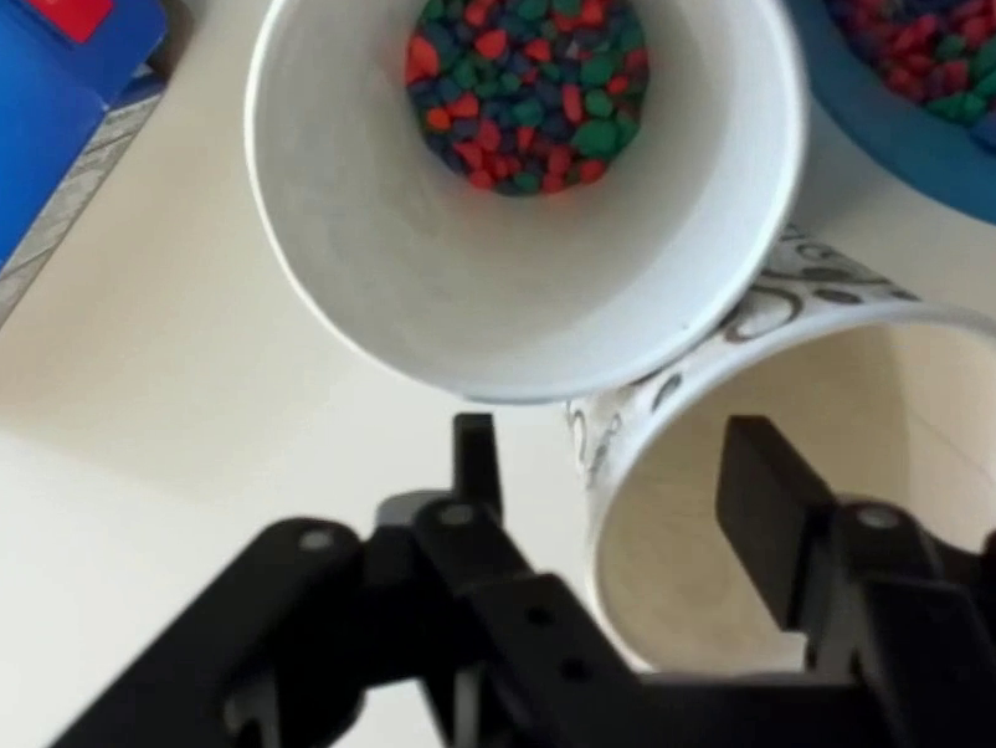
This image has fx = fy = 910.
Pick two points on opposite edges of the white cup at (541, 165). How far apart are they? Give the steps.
Actual span ≈ 8.8 cm
Endpoints: (249, 165), (801, 165)
Apparent span = 801 − 249 = 552 px
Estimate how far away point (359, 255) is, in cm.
17.8
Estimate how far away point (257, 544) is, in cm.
11.8
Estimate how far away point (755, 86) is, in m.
0.153
